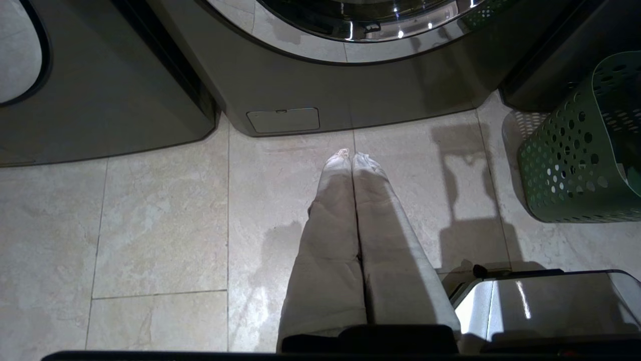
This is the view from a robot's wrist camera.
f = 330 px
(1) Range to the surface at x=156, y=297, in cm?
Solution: The camera is 78.1 cm from the surface at x=156, y=297.
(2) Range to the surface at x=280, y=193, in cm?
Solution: The camera is 83.2 cm from the surface at x=280, y=193.
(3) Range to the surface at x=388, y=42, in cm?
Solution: The camera is 51.8 cm from the surface at x=388, y=42.
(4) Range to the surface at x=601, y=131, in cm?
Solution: The camera is 51.9 cm from the surface at x=601, y=131.
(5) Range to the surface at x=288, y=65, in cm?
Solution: The camera is 57.3 cm from the surface at x=288, y=65.
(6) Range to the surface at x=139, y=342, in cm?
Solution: The camera is 75.7 cm from the surface at x=139, y=342.
